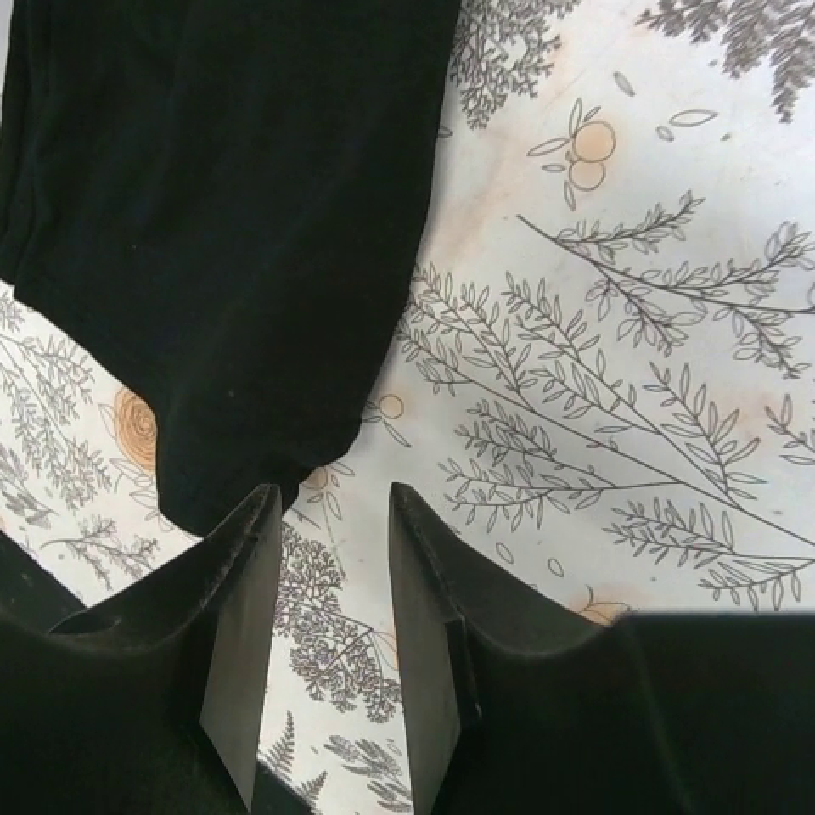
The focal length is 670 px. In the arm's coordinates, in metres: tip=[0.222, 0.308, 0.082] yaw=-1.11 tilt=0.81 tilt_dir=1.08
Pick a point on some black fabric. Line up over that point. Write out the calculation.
Black fabric: pixel (216, 162)
Spot straight below the gripper: (450, 432)
Error right in the image ≈ -0.082 m
Error up in the image ≈ 0.082 m
Image right, in the arm's axes = (cos(yaw), sin(yaw)) = (cos(-1.11), sin(-1.11)) = (0.445, -0.896)
Image up, in the arm's axes = (-sin(yaw), cos(yaw)) = (0.896, 0.445)
Move = error right · image right + error up · image up = -0.082 · (0.445, -0.896) + 0.082 · (0.896, 0.445) = (0.037, 0.110) m
Goal = tip + move = (0.222, 0.308) + (0.037, 0.110) = (0.259, 0.418) m
Distance to move = √(0.037² + 0.110²) = 0.116 m
Lined up before the move (within 0.02 m)? 0.116 ≥ 0.02, so no
